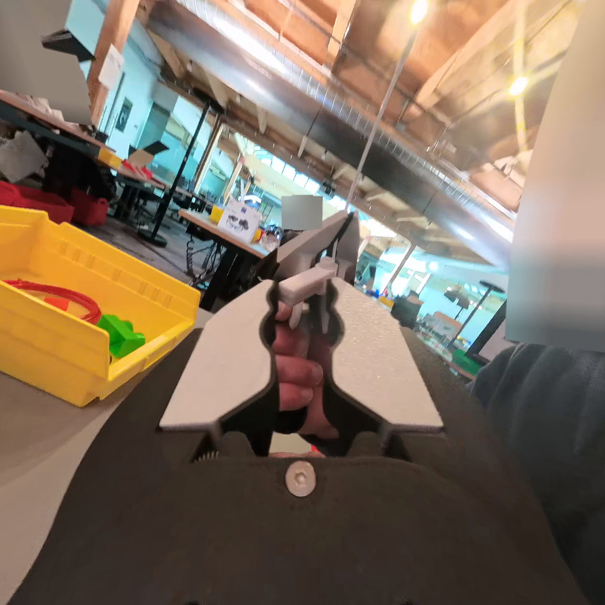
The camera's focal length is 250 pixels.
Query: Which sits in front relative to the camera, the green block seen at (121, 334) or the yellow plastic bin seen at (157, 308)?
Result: green block
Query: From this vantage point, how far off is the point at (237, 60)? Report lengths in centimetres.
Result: 343.7
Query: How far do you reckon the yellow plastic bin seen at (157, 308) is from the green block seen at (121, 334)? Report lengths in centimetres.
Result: 9.6
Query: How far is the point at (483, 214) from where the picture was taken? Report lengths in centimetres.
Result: 383.5
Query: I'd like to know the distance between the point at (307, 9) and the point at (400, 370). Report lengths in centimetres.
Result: 463.9
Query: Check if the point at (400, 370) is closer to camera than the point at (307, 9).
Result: Yes
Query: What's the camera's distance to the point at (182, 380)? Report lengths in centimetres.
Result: 7.3
